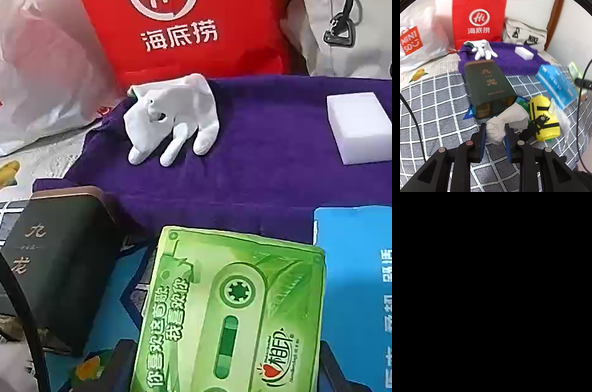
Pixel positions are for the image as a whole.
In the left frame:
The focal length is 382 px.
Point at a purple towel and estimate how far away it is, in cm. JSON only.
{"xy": [277, 152], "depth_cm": 35.1}
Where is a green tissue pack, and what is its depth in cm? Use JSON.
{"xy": [231, 352], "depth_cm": 10.0}
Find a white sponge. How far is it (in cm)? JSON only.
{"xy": [361, 128], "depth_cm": 30.5}
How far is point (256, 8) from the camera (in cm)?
34.9
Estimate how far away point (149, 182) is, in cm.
35.9
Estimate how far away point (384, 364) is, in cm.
15.7
